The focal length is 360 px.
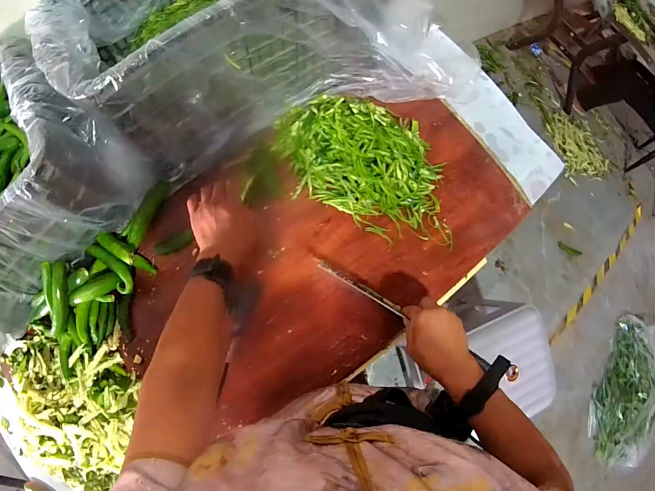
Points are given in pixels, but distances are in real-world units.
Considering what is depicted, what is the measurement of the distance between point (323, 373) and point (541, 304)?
126.2 centimetres

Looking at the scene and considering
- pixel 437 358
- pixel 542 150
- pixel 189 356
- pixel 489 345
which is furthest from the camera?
pixel 489 345

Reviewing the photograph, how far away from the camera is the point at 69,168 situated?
349 mm

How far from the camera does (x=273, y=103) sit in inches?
21.94

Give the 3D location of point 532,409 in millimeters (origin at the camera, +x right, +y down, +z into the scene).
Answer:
(556, 394, 751)

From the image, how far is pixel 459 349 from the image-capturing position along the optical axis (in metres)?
0.388

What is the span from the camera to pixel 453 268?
559 mm

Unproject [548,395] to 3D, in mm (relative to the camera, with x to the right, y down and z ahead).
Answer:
(622, 372, 773)

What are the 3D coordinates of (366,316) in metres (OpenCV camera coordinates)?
(0.059, 0.106, 0.529)

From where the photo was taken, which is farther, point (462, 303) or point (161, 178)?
point (462, 303)

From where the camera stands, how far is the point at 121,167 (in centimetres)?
44.3

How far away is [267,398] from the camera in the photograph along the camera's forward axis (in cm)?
47.4

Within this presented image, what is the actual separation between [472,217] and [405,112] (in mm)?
220

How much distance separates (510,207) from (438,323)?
1.050 ft

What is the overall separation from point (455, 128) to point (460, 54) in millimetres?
184

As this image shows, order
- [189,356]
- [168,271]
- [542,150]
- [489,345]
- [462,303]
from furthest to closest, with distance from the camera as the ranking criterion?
1. [462,303]
2. [489,345]
3. [542,150]
4. [168,271]
5. [189,356]

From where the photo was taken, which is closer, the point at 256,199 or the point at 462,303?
the point at 256,199

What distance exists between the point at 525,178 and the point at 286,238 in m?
0.475

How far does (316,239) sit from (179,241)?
214mm

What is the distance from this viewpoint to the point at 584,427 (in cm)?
128.3

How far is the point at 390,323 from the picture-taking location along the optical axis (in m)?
0.539

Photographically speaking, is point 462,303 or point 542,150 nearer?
point 542,150

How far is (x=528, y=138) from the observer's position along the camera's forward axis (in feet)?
2.108
